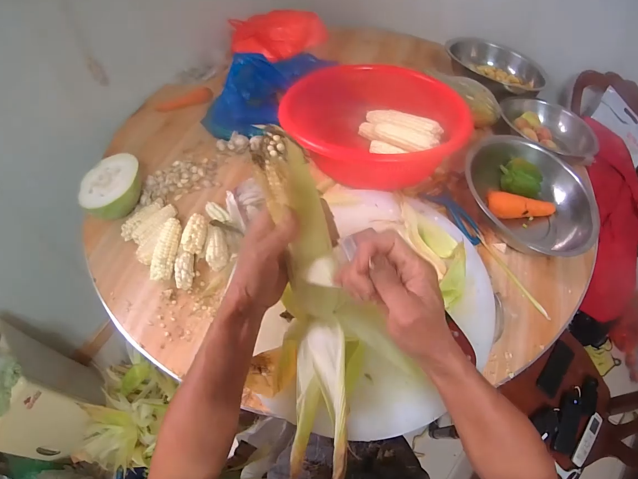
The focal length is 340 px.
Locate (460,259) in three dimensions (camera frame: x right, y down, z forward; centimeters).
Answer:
(22.0, 2.8, 49.7)

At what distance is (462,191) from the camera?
64.2cm

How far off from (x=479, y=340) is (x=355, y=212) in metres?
0.311

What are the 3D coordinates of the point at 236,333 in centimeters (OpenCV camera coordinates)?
(-8.8, 10.0, 34.9)

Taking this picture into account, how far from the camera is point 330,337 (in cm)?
37.1

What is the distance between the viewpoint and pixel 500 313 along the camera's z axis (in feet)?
1.600

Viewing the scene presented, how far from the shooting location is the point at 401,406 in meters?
0.415

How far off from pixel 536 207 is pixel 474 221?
0.510ft

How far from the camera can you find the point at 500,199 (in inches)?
22.68

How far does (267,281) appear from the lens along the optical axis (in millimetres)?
349

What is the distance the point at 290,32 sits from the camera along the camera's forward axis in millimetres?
960

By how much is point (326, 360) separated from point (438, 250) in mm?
276

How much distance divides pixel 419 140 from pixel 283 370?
1.525ft

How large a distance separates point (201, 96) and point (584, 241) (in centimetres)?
99.4

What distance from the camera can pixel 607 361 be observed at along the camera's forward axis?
3.471 feet

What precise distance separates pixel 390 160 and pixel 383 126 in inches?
5.80

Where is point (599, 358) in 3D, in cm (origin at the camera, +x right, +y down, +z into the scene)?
(124.0, 48.1, 104.6)

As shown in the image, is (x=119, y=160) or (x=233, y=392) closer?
(x=233, y=392)

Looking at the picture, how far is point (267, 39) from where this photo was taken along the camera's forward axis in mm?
945
